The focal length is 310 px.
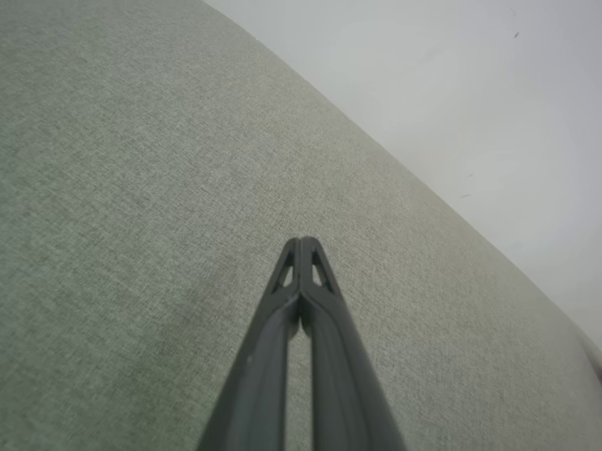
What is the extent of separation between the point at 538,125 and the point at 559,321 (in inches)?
13.66

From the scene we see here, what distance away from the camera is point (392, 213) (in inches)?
11.36

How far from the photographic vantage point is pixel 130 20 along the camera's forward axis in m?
0.24

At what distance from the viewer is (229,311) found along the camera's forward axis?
0.14 meters

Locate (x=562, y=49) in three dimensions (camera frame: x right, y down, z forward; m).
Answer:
(0.426, -0.289, 0.483)

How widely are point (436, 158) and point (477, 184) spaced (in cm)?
10.3

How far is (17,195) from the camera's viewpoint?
119mm

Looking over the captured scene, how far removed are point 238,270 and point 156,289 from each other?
0.137 feet

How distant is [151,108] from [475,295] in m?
0.32

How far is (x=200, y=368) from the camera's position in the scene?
0.12 metres

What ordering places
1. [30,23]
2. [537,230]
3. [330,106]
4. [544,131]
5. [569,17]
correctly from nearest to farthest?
[30,23] < [330,106] < [569,17] < [544,131] < [537,230]

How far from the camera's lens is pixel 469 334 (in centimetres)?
24.8

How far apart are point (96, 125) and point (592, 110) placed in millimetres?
727

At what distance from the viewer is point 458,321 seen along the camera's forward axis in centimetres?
24.7

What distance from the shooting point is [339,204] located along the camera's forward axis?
241 millimetres

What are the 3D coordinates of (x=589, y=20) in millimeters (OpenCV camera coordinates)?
(448, -321, 453)

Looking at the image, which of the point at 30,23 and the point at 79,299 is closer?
the point at 79,299

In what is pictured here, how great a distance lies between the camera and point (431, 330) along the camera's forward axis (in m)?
0.22

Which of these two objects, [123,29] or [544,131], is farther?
[544,131]

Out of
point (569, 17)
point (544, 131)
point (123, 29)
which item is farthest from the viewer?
point (544, 131)

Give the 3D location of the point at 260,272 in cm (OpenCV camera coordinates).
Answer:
(-2.2, 2.6, 16.5)

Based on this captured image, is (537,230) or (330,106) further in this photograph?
(537,230)

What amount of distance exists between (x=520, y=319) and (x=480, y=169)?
373 mm
